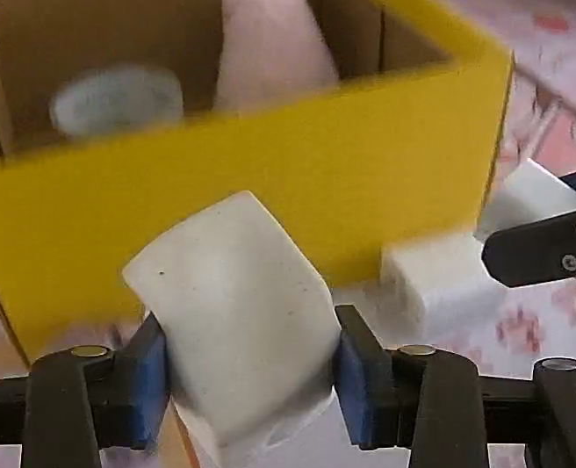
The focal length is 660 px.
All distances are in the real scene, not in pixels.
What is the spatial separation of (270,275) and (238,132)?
0.359 ft

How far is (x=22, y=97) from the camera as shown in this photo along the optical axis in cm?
41.5

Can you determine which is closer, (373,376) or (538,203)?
(373,376)

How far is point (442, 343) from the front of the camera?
1.003 feet

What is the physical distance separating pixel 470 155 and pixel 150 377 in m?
0.227

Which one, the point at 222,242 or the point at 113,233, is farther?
the point at 113,233

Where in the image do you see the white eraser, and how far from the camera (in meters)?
(234,312), 0.137 meters

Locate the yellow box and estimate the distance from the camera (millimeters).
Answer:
(230, 162), 249 millimeters

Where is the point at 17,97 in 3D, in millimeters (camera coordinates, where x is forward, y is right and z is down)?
(413, -184, -90)

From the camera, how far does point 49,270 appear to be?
253mm

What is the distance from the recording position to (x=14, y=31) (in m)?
0.383

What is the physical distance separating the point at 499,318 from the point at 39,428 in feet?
0.904

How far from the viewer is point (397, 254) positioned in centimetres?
31.3

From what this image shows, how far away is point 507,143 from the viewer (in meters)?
0.425

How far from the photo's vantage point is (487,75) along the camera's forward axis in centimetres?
27.1

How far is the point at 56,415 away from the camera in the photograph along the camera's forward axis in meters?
0.081

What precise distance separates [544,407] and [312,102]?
176mm

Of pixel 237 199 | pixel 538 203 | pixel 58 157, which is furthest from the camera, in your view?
pixel 58 157

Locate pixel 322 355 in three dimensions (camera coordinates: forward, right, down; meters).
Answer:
(0.132, 0.007, 0.025)
